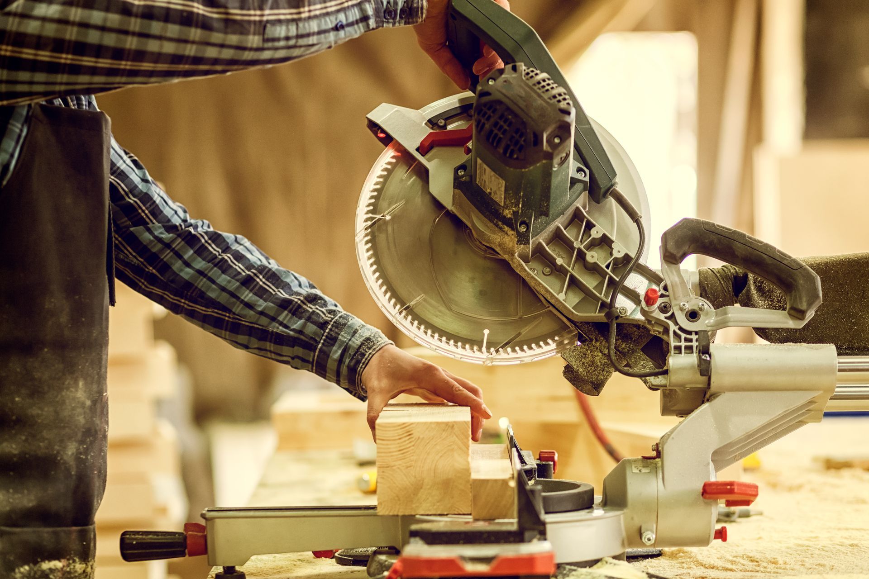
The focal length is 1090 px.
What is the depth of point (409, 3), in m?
1.004
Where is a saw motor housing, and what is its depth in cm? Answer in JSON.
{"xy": [521, 152], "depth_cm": 95.8}
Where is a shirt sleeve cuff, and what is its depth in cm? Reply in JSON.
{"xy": [359, 355], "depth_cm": 113.8}
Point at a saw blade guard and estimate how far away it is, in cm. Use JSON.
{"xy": [449, 252], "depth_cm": 106.2}
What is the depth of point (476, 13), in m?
1.034
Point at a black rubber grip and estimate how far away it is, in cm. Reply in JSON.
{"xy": [746, 259], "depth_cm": 99.0}
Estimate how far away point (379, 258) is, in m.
1.073
